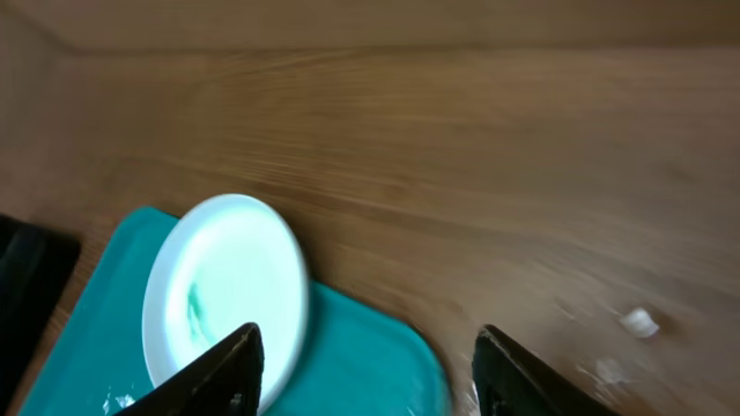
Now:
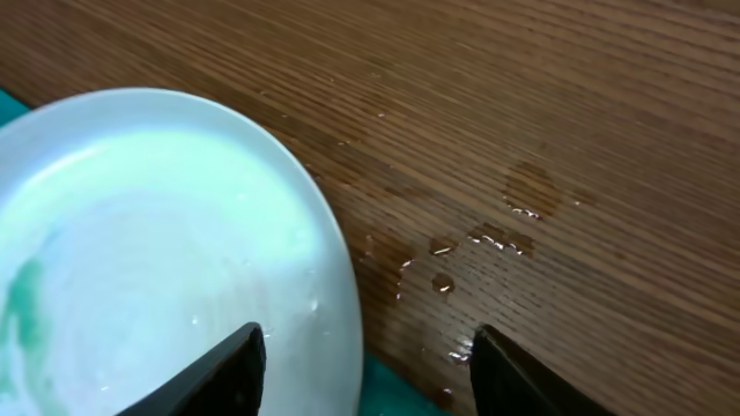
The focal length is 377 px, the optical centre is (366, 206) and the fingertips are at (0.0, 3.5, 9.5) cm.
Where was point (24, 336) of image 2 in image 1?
[196, 312]
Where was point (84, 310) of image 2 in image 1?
[215, 297]
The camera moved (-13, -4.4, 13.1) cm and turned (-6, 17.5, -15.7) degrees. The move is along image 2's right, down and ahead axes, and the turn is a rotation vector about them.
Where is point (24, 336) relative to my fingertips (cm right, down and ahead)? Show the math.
Match in image 1: (196, 312)
Lens distortion: small
Corrected for the turn = (196, 312) rotated by (6, -17.5, 15.7) degrees = (12, 212)
Shift in y = 212 - 336 = -124 px
Pixels from centre = 212 - 206 = 6 px
Depth = (focal length × move down - pixels from centre × move ahead) / shift = (377 × (-4.4) - 6 × 13.1) / (-124) = (-1658.8 - 78.6) / (-124) = -1737.4 / (-124) = 14.0 cm
Right of the camera ≈ -12.9 cm
Down from the camera ≈ 4.9 cm
Offset = (right, down, depth) - fingertips = (-12.9, 4.9, 14.0) - (0.0, 3.5, 9.5) = (-12.9, 1.4, 4.5) cm
Between the fingers? no
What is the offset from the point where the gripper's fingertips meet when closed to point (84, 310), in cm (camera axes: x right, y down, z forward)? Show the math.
Match in image 1: (215, 297)
Lens distortion: small
Corrected for the turn = (215, 297) rotated by (6, -17.5, 15.7) degrees = (44, 201)
Shift in y = 201 - 310 = -109 px
Pixels from centre = 201 - 206 = -5 px
Depth = (focal length × move down - pixels from centre × move ahead) / shift = (377 × (-4.4) - (-5) × 13.1) / (-109) = (-1658.8 - (-65.5)) / (-109) = -1593.3 / (-109) = 14.6 cm
Right of the camera ≈ -11.1 cm
Down from the camera ≈ 4.1 cm
Offset = (right, down, depth) - fingertips = (-11.1, 4.1, 14.6) - (0.0, 3.5, 9.5) = (-11.1, 0.6, 5.1) cm
Between the fingers? no
